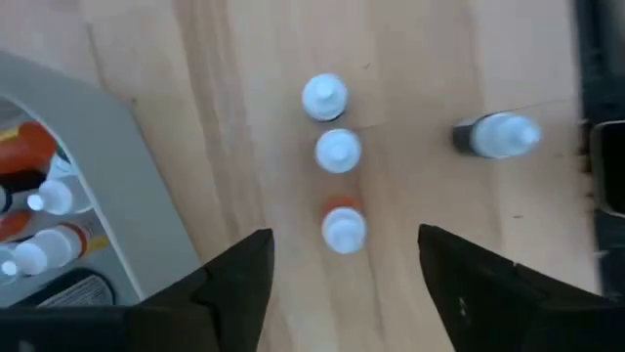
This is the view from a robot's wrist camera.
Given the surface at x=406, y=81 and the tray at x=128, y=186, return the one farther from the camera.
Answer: surface at x=406, y=81
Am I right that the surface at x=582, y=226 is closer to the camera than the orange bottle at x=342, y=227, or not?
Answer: No.
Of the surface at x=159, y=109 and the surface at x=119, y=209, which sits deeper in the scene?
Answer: surface at x=159, y=109
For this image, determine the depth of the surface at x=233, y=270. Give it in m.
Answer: 0.074
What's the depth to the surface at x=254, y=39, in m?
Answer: 0.154
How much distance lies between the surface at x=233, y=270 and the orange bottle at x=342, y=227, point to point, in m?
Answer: 0.056
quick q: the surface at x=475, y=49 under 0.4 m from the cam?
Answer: Yes.
